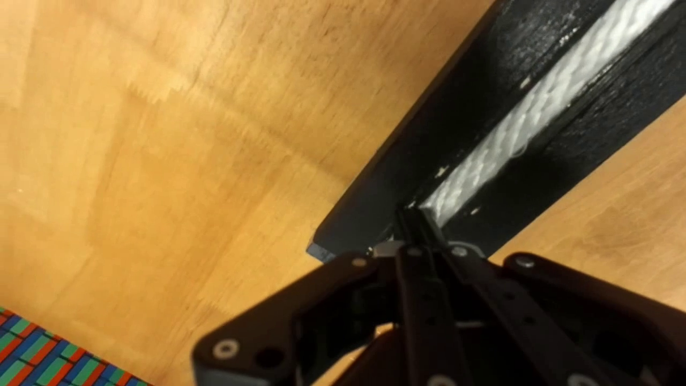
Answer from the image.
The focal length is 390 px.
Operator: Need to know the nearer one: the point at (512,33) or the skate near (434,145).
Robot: the point at (512,33)
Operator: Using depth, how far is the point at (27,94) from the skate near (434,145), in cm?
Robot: 24 cm
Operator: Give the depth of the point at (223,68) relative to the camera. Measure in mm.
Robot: 209 mm
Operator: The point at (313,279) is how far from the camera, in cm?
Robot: 11 cm
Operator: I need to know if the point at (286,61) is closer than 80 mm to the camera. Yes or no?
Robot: no
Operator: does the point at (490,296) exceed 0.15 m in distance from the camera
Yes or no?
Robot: no
